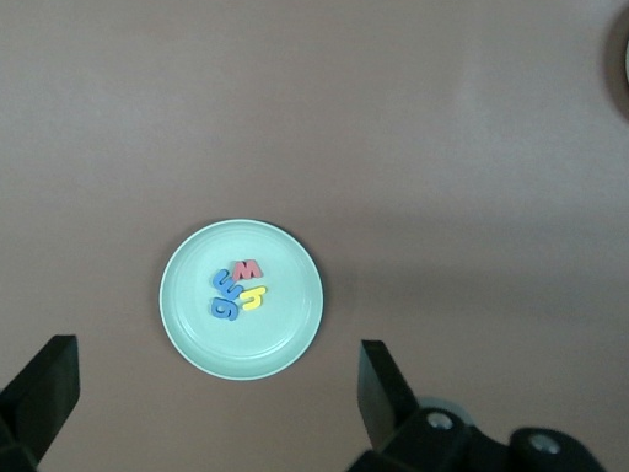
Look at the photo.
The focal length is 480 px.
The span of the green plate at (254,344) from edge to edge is 19.9 cm.
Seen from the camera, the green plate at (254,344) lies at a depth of 60.1 cm.
